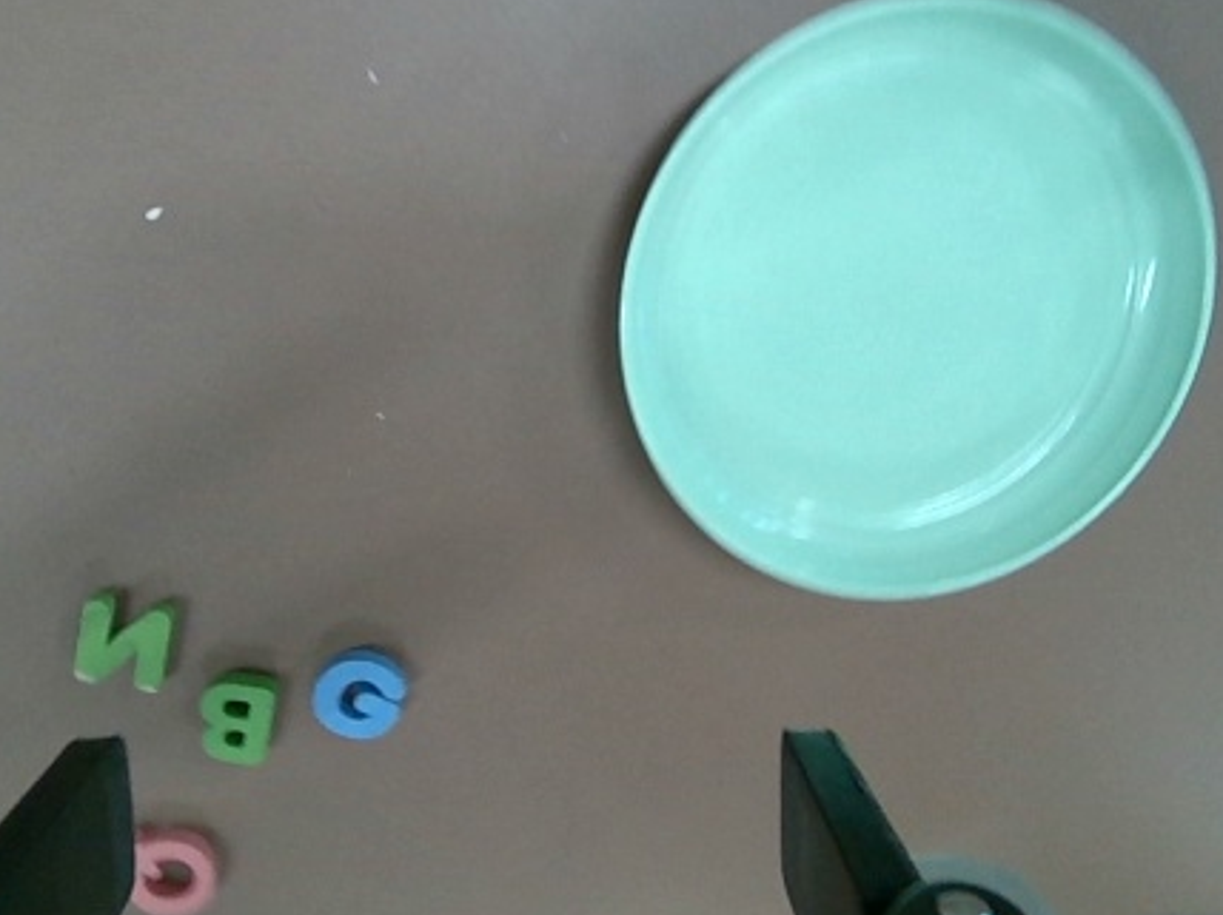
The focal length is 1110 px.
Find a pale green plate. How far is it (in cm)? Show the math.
Location: (919, 289)
Endpoints: (692, 518), (1143, 66)
Apparent size = sqrt((1143 - 692)^2 + (518 - 66)^2) = 639 px
Physical size: about 20.0 cm
Depth = focal length * physical size / apparent size = 1110 * 20.0 / 639 = 34.7 cm
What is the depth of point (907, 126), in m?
0.359
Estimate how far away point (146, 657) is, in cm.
38.0
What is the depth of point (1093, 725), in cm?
42.8
